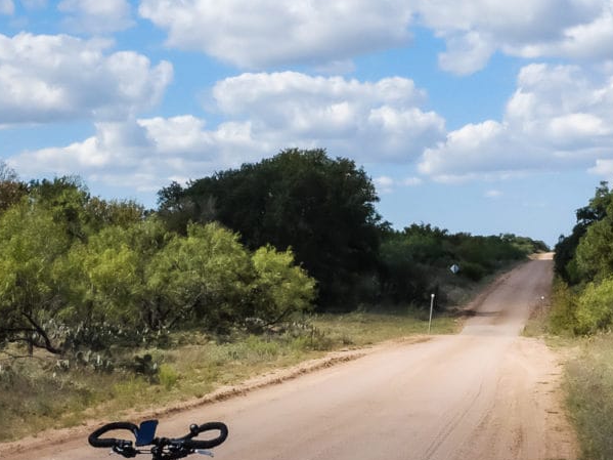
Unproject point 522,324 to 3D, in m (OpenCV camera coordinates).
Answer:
(10.34, 4.51, 55.36)

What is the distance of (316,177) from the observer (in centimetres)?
6774

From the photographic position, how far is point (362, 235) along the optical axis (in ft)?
228

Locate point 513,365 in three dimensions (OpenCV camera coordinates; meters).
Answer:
(5.32, 3.48, 29.66)

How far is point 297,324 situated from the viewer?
44.7 meters

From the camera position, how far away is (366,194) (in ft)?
231

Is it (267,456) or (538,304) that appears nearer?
(267,456)

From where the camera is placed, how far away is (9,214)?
30908mm

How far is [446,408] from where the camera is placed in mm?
19195

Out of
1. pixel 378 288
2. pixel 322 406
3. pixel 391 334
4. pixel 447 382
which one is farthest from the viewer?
pixel 378 288

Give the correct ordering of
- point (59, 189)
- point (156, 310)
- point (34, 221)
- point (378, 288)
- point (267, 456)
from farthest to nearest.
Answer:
point (378, 288), point (59, 189), point (156, 310), point (34, 221), point (267, 456)

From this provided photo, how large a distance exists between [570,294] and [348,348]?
1732 centimetres

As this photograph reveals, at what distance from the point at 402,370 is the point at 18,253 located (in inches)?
376

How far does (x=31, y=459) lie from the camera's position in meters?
13.6

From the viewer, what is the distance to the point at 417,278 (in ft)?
249

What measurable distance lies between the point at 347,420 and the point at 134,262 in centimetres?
1978

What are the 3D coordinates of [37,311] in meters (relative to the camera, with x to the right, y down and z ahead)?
(-6.68, 2.05, 28.99)

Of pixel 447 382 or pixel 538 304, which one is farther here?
pixel 538 304

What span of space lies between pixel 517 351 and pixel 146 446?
31.0 m

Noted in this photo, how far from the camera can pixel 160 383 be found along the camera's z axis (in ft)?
75.8

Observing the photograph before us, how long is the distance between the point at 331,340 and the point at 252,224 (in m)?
26.4

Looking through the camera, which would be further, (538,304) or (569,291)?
(538,304)

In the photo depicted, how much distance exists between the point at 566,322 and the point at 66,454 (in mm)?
35269
